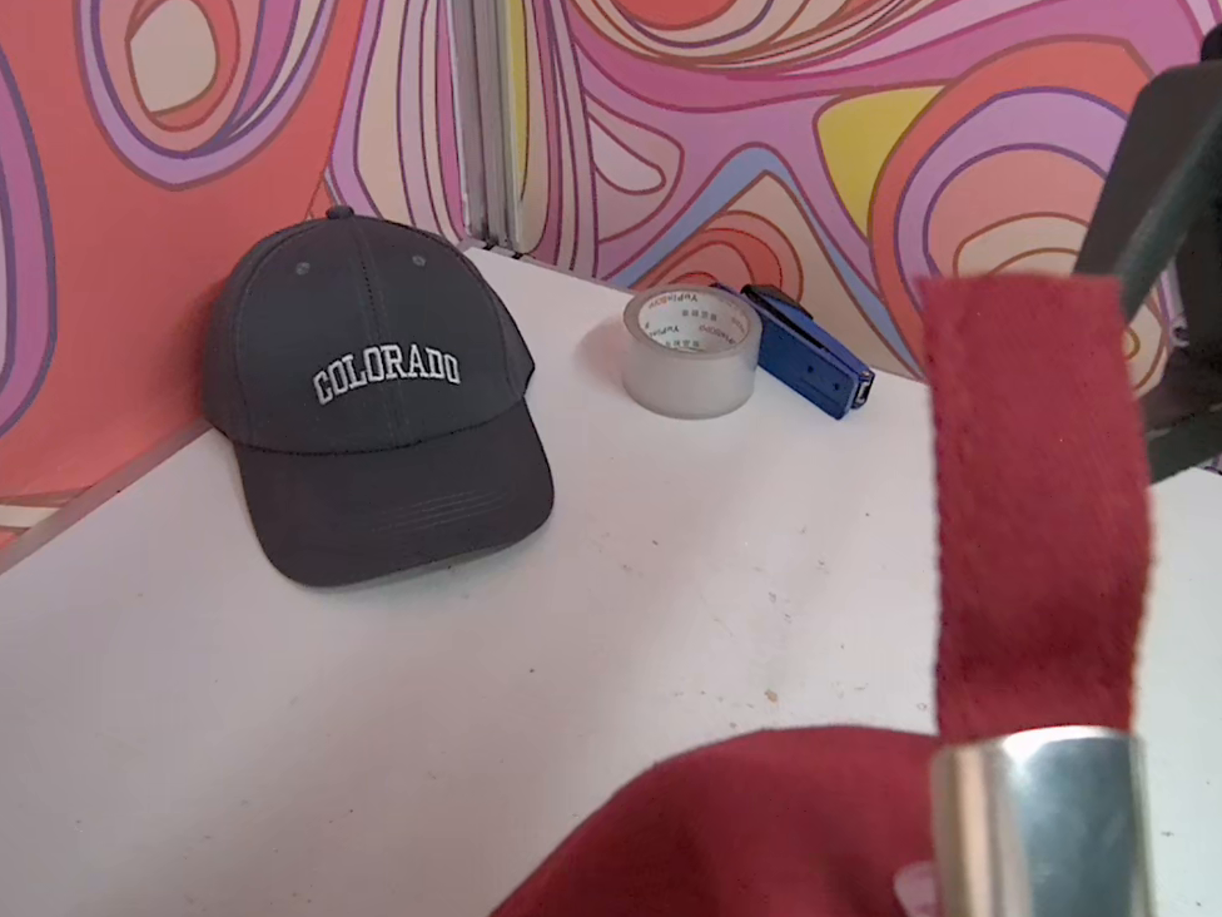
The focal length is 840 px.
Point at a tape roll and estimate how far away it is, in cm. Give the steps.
Location: (688, 331)
Opposite edges: (625, 352), (758, 352)
Span in pixels = 758 - 625 = 133 px
True span ≈ 9.0 cm
Distance = focal length * true span / span in pixels = 840 * 9.0 / 133 = 56.8 cm
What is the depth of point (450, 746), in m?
0.383
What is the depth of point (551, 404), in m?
0.580
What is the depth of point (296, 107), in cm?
57.1
